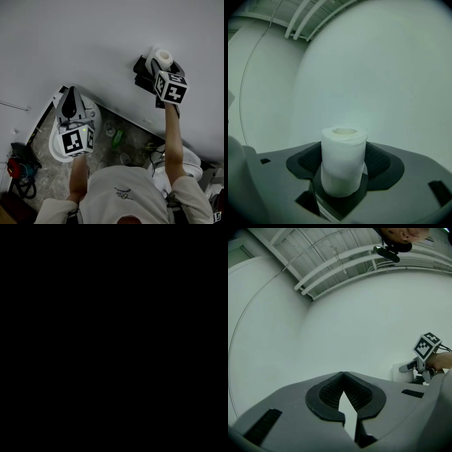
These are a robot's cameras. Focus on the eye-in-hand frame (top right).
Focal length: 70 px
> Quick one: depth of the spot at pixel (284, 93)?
Depth: 0.807m.
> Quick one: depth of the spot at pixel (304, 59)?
Depth: 0.700m.
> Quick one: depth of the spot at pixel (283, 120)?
Depth: 0.810m.
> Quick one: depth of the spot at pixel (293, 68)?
Depth: 0.850m.
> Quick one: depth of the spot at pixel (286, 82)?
Depth: 0.809m.
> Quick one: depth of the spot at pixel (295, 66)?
Depth: 0.870m.
